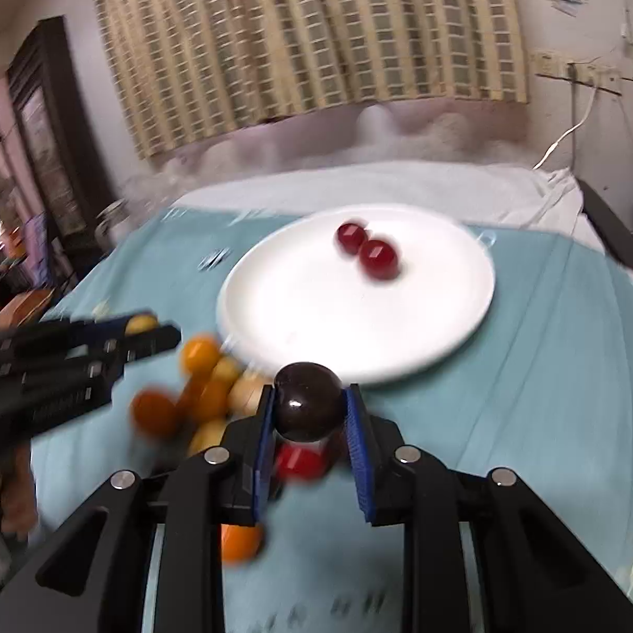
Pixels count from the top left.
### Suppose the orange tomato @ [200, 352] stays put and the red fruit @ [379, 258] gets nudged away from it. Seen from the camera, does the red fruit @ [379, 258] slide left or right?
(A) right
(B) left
A

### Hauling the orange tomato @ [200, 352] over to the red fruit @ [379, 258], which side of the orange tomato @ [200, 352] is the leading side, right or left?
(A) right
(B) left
A

